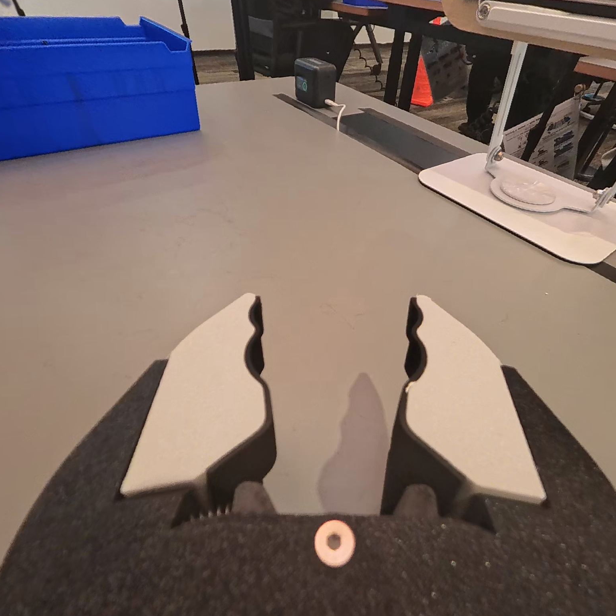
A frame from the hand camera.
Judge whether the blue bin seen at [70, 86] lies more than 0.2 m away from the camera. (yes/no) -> Yes.
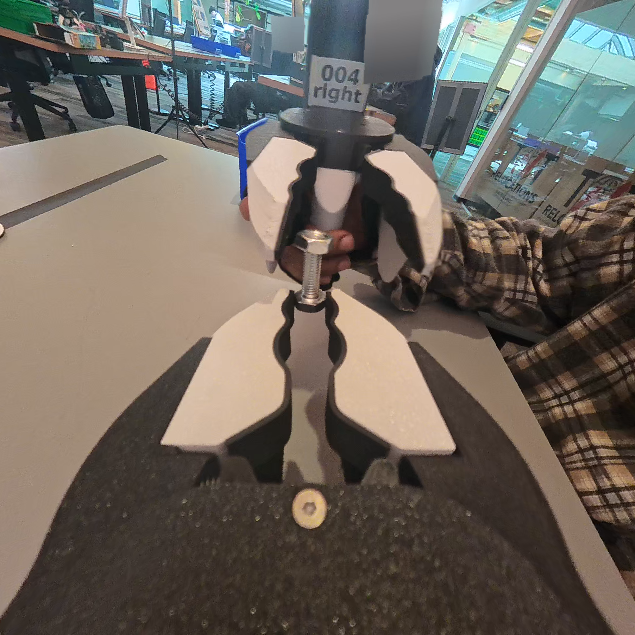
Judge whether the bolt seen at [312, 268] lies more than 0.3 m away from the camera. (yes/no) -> No.
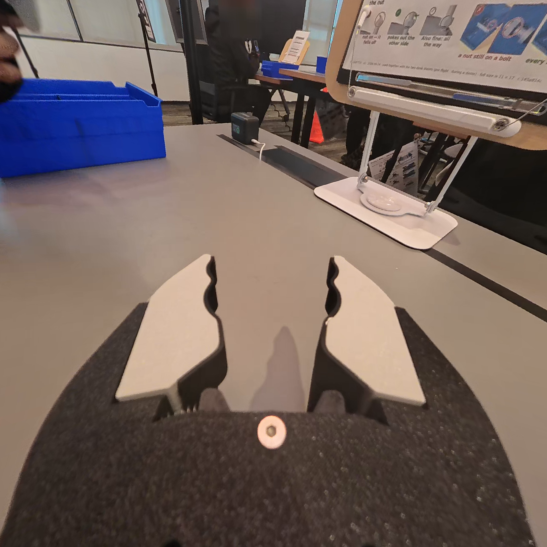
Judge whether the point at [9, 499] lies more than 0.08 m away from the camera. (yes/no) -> Yes.
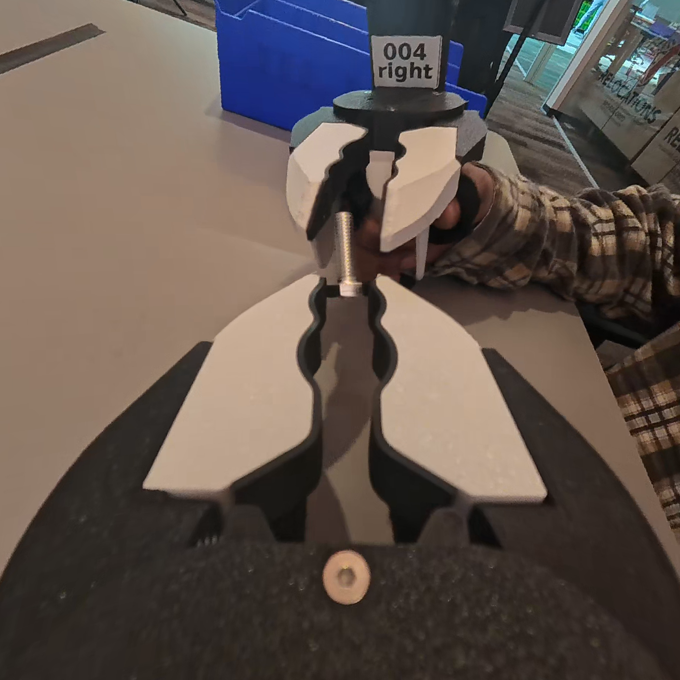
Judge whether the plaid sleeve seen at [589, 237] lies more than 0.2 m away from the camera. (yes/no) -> Yes.
